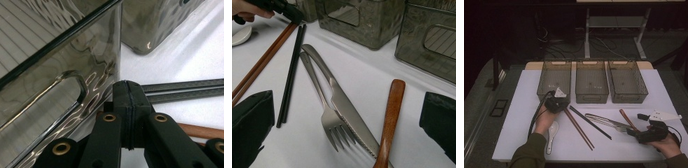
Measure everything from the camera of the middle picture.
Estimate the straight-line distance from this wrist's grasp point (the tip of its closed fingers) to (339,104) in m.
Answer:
0.069

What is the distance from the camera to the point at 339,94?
18.9cm

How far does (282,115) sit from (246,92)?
0.082 meters

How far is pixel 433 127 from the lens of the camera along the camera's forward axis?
0.084m

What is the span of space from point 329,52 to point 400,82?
4.93 inches

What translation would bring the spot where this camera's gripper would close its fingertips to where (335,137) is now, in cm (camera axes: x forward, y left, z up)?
(4.3, 0.8, -4.7)

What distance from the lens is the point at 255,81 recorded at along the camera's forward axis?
0.225 metres

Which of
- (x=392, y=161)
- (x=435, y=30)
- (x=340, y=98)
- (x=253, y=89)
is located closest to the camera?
(x=392, y=161)

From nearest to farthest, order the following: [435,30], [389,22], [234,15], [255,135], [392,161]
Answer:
[255,135]
[392,161]
[389,22]
[435,30]
[234,15]

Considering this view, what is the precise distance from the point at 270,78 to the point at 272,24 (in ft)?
0.645

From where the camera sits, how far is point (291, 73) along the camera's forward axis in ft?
0.739

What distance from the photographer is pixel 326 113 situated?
6.89 inches

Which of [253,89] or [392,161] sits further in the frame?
[253,89]

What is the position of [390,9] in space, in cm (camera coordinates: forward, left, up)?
(22.0, -6.5, 10.5)

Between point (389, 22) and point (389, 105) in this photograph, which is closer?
point (389, 105)

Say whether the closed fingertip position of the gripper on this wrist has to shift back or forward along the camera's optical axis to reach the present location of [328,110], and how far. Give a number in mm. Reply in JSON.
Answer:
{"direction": "forward", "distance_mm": 64}

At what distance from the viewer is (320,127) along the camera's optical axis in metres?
0.166

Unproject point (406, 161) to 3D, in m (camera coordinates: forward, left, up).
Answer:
(0.138, -0.055, -0.068)

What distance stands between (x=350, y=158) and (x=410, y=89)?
10.9cm

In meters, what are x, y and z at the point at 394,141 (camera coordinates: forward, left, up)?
(0.151, -0.049, -0.055)

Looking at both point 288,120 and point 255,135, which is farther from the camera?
point 288,120

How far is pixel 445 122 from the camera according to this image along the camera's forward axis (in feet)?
0.254

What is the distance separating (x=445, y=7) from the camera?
294mm

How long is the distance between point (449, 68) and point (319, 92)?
15.6cm

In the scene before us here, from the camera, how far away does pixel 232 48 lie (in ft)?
0.989

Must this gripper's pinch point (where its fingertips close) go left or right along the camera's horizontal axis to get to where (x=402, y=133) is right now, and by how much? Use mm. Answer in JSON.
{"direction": "right", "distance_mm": 59}
